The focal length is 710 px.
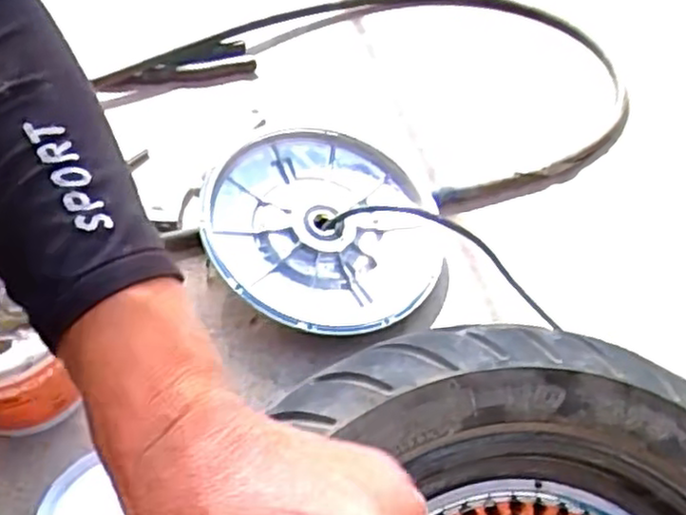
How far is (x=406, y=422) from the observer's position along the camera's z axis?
1.135 feet

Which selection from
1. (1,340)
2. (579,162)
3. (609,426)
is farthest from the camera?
(579,162)

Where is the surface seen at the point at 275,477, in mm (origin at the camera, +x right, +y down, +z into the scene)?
(-21, 69, 225)

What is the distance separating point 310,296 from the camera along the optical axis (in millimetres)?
638

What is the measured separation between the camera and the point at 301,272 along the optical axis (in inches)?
25.23

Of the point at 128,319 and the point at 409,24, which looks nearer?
the point at 128,319

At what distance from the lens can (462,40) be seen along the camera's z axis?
0.977 m

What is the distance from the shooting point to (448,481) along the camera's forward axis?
374 mm

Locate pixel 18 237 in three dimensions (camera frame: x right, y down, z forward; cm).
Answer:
(-10.6, -0.7, 23.3)

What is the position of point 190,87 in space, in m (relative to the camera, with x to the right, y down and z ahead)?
(-0.182, -0.202, 0.851)

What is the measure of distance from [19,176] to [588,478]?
1.024 ft

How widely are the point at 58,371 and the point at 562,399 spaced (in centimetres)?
34.1

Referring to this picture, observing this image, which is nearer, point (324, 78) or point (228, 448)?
point (228, 448)

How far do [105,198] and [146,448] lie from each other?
0.085 meters

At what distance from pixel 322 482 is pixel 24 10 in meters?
0.194

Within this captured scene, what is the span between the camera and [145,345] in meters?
0.232

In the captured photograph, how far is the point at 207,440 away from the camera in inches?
9.08

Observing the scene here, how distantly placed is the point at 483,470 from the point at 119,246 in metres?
0.234

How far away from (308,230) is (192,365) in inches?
16.21

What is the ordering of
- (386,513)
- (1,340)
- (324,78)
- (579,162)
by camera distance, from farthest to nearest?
(324,78)
(579,162)
(1,340)
(386,513)

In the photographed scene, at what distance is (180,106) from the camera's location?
85.9cm

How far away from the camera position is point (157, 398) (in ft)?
0.756
